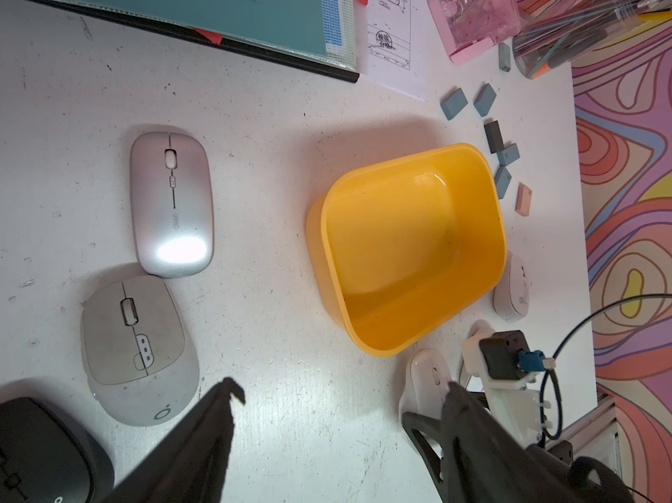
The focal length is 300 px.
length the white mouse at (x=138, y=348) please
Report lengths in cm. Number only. 10.1
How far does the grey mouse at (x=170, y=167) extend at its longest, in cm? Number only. 11.0
